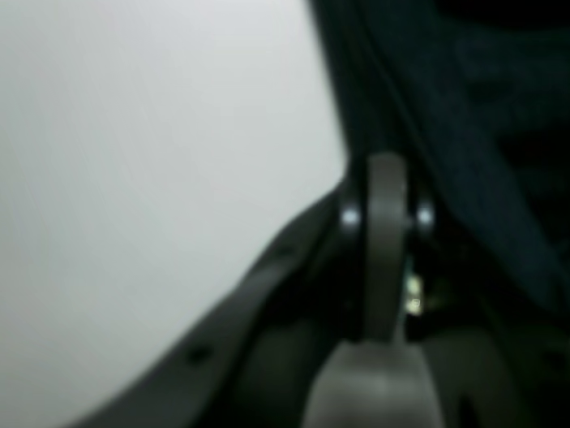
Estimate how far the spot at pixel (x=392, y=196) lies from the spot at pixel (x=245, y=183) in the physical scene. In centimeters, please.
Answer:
6.7 cm.
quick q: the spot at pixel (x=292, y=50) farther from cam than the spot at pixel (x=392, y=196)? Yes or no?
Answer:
Yes.
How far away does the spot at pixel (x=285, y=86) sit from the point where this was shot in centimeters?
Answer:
14.3 cm.
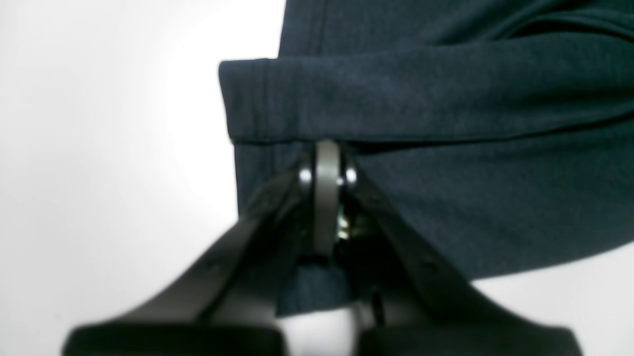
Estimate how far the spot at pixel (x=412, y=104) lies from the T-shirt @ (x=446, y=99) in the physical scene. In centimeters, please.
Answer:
1.6 cm.
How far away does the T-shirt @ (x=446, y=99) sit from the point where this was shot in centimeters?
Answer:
12.3 cm.
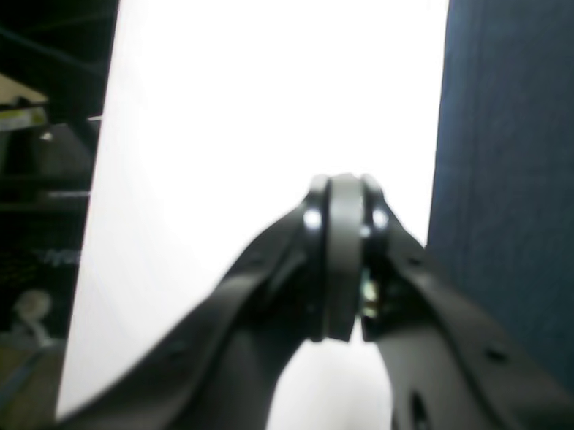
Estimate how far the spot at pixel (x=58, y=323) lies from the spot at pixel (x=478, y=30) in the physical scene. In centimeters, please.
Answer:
94.7 cm.
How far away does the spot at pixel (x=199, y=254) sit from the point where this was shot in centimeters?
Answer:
26.7 cm.
